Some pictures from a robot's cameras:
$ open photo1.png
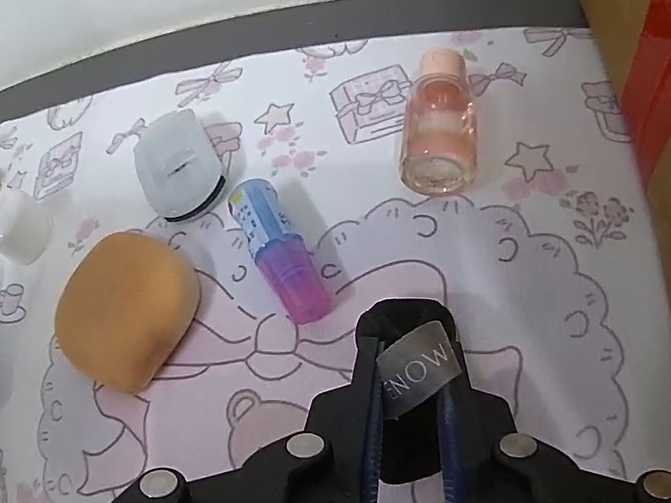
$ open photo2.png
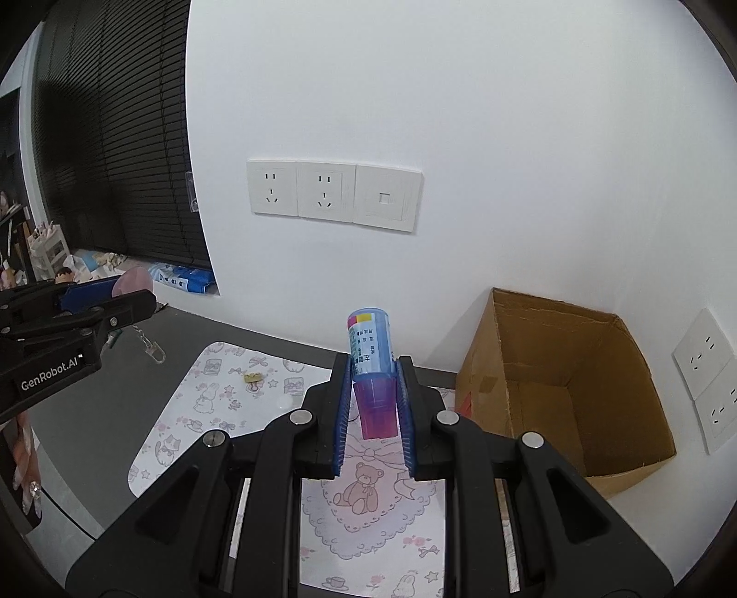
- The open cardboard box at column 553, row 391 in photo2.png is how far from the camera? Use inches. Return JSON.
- {"estimate_in": 18.7}
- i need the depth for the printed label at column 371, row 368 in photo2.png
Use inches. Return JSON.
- {"estimate_in": 4.6}
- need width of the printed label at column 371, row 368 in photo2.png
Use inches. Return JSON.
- {"estimate_in": 0.5}
